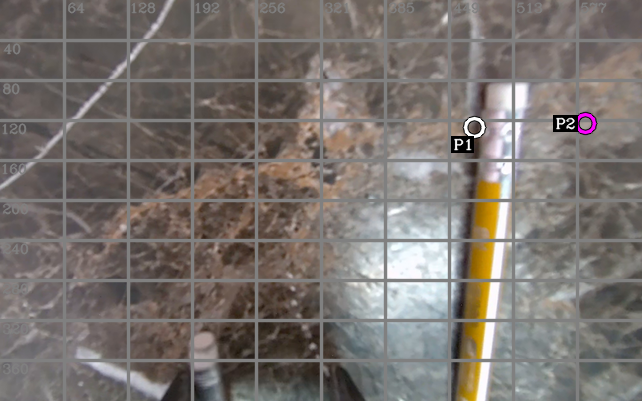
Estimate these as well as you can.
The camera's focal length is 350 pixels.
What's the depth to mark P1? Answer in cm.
8.2
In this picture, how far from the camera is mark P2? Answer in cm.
8.6
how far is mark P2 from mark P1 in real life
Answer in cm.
2.4
